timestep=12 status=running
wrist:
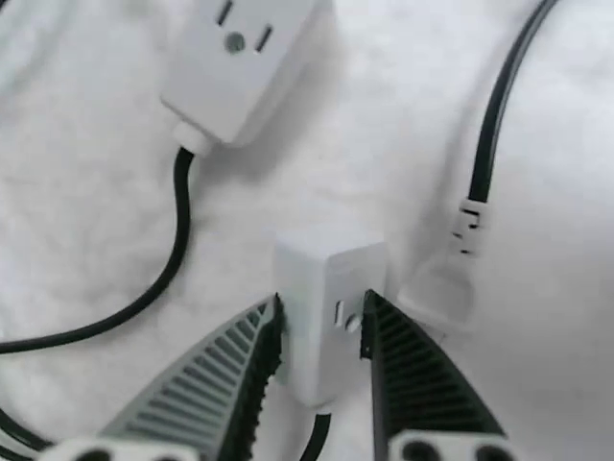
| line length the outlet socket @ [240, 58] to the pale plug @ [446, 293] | 3.4 inches. |
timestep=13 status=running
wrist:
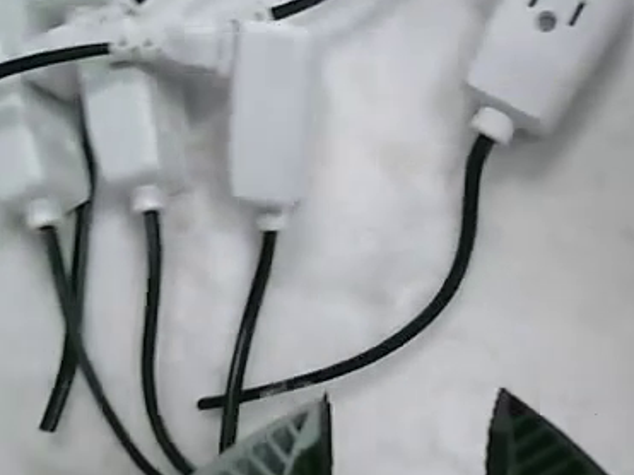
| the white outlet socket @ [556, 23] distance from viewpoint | 7.9 inches. |
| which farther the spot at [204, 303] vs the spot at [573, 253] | The spot at [204, 303]. |
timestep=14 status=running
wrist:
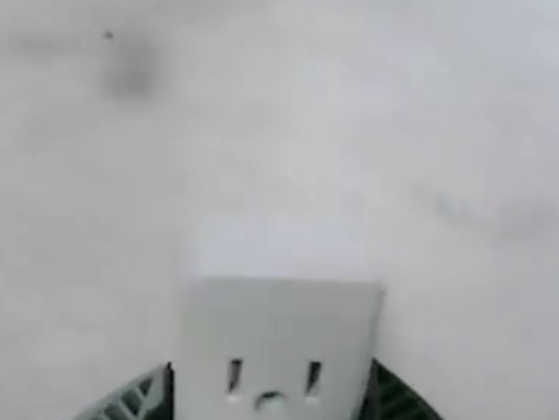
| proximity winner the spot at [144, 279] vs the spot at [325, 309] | The spot at [325, 309]. |
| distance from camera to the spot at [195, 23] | 4.7 inches. |
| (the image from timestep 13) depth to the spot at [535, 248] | 8.4 inches. |
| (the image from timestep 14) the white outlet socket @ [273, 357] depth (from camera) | 4.0 inches. |
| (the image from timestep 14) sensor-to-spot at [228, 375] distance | 4.1 inches. |
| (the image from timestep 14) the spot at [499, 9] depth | 4.7 inches. |
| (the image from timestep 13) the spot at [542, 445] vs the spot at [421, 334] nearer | The spot at [542, 445]. |
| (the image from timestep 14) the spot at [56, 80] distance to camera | 4.8 inches. |
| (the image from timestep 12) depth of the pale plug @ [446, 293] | 4.9 inches. |
